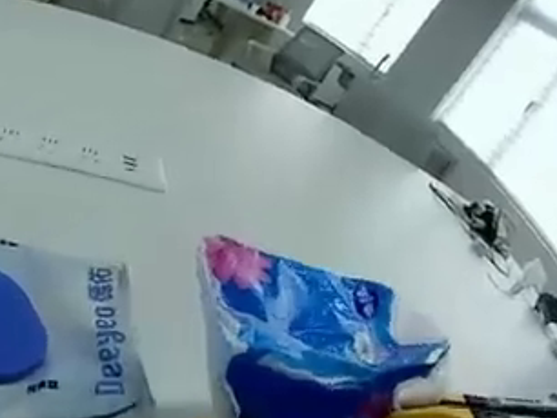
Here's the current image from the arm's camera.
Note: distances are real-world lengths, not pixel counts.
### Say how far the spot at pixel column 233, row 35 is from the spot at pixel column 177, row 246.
About 334.5 cm.

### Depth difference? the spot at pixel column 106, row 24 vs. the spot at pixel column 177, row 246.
About 39.5 cm.

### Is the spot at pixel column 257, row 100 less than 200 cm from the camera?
Yes.

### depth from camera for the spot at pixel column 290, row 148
About 66.8 cm.

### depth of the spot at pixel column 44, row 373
About 16.1 cm.

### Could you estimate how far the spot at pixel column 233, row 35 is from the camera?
About 322.9 cm.

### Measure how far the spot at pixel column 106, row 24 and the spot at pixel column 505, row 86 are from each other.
About 243.8 cm.

